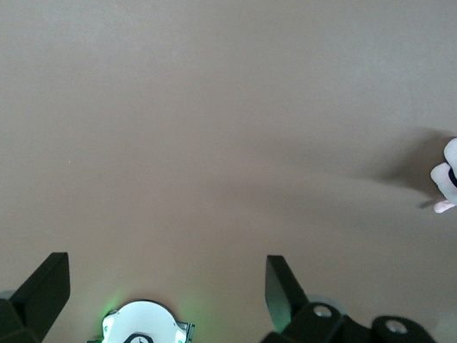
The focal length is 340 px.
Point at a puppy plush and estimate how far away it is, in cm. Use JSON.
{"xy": [447, 174], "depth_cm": 57.9}
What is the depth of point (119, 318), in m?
0.70
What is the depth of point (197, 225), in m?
0.67
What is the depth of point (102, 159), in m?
0.65
